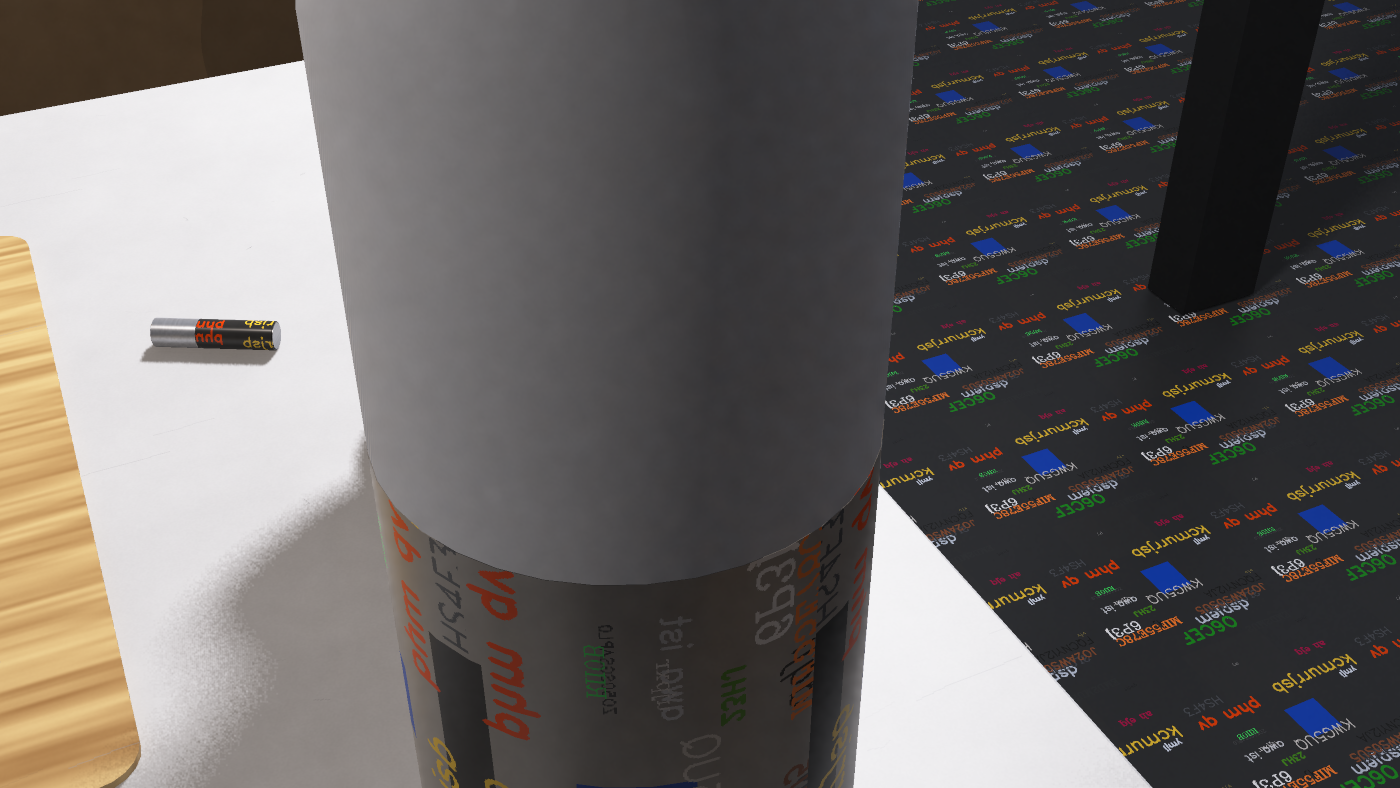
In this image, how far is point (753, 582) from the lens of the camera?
24.0cm

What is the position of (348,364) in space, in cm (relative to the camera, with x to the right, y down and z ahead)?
(-12.4, -1.0, 55.0)

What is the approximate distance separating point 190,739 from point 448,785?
15.8 centimetres

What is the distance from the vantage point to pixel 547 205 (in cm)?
19.6

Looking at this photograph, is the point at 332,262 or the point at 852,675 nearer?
the point at 852,675

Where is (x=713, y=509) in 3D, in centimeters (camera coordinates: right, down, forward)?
(0.2, 1.7, 22.8)

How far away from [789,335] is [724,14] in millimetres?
48

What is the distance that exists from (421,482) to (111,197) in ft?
1.54

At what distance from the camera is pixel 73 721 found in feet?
1.36

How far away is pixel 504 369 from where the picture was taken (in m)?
0.21

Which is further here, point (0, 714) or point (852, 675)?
point (0, 714)

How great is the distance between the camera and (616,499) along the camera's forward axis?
22.3 cm

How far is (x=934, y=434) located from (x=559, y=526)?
1772 mm

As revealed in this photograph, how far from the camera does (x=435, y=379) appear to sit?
22.0 centimetres

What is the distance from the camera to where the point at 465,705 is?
261mm

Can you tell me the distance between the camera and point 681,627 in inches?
9.43

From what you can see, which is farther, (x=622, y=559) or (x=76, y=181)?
(x=76, y=181)

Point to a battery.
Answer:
[215, 333]
